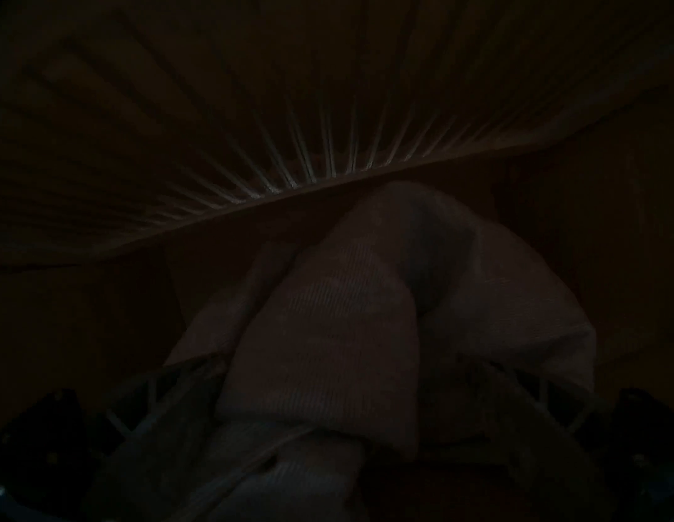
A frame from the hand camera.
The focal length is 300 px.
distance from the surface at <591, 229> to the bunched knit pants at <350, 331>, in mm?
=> 200
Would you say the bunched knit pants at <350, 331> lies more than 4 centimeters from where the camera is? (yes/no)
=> yes
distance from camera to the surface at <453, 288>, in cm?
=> 12.6
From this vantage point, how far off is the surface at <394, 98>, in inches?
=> 4.8
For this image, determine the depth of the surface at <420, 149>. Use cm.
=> 17.3
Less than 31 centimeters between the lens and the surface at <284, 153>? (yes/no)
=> yes
